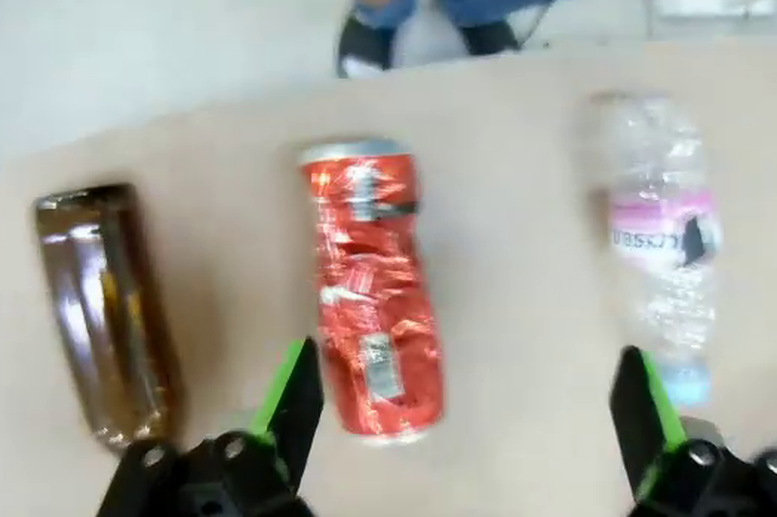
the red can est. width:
4.5 centimeters.
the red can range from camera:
21.9 centimeters.
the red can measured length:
12.7 centimeters.
